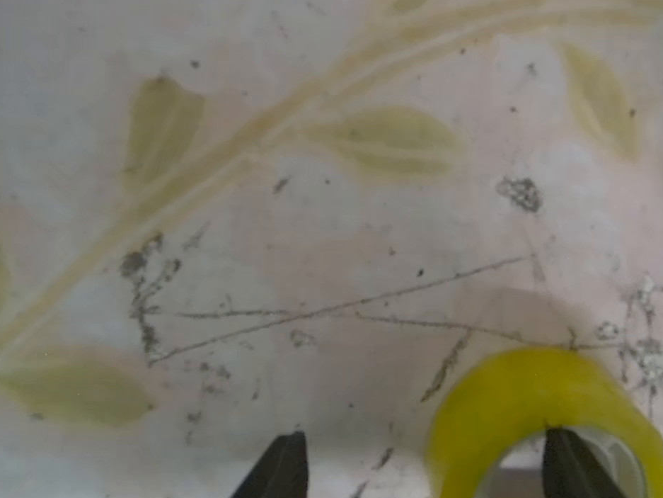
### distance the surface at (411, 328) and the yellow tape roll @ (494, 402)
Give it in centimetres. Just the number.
2.2

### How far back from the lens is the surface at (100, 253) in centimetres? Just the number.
10.4

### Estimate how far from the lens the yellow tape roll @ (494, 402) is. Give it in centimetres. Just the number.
9.4

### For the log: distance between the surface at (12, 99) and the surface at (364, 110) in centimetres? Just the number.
6.3

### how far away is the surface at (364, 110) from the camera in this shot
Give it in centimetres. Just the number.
9.1

